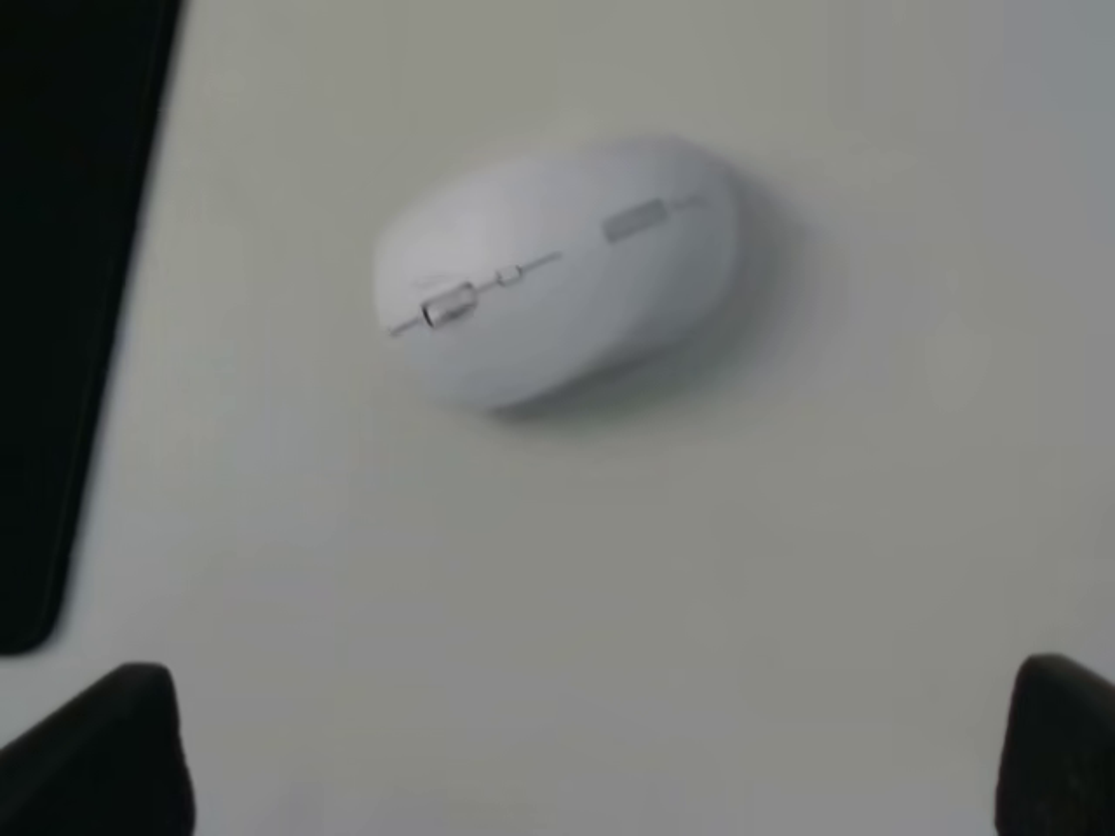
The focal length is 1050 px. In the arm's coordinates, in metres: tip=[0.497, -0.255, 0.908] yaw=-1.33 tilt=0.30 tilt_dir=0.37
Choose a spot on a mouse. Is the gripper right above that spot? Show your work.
Mouse: at (556, 270)
Going straight down, the gripper lands at: (594, 466)
Error right in the image ≈ -0.010 m
Error up in the image ≈ 0.056 m
Image right, in the arm's axes = (cos(yaw), sin(yaw)) = (cos(-1.33), sin(-1.33)) = (0.238, -0.971)
Image up, in the arm's axes = (-sin(yaw), cos(yaw)) = (0.971, 0.238)
Move = error right × image right + error up × image up = -0.010 × (0.238, -0.971) + 0.056 × (0.971, 0.238) = (0.052, 0.023) m
Target = tip + move = (0.497, -0.255) + (0.052, 0.023) = (0.549, -0.232) m
Length of the move = √(0.052² + 0.023²) = 0.057 m
Lined up (within 0.02 m)? 0.057 ≥ 0.02, so no
